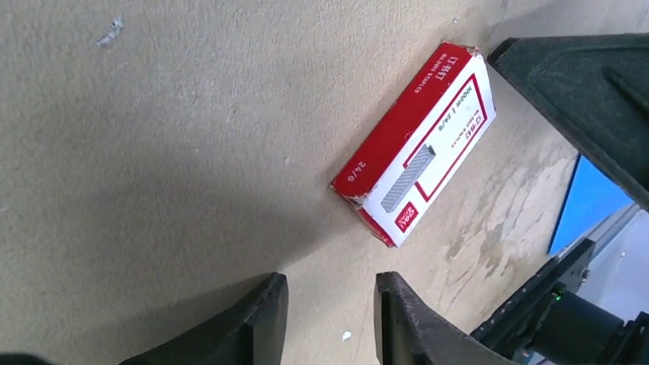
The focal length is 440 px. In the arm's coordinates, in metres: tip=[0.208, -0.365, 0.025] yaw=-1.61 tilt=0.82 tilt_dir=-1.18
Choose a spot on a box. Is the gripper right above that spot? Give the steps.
Box: pixel (392, 178)
Going straight down, the gripper lands at: (307, 261)
Offset right in the image ≈ 0.026 m
Offset up in the image ≈ 0.030 m
Image right, in the arm's axes = (cos(yaw), sin(yaw)) = (cos(-1.61), sin(-1.61)) = (-0.039, -0.999)
Image up, in the arm's axes = (-sin(yaw), cos(yaw)) = (0.999, -0.039)
Move = offset right × image right + offset up × image up = 0.026 × (-0.039, -0.999) + 0.030 × (0.999, -0.039) = (0.029, -0.027) m
Goal = tip + move = (0.208, -0.365) + (0.029, -0.027) = (0.237, -0.392) m
Distance to move = √(0.029² + (-0.027)²) = 0.040 m
Lined up (within 0.02 m)? 0.040 ≥ 0.02, so no
